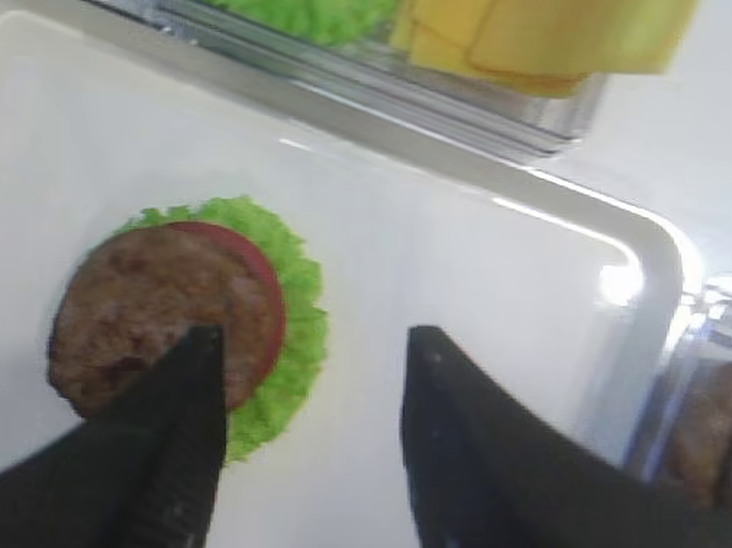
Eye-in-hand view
<question>side-to-side offset of the patty at column 154, row 283 from fingertips
(in centimeters) Leave out the unit. Use signs: + is right.</question>
<answer>-6.8</answer>
<question>Tell me the along-axis distance from the gripper's tips to the patty at column 154, row 283. (in centimeters) Leave out the unit.</question>
<answer>17.6</answer>
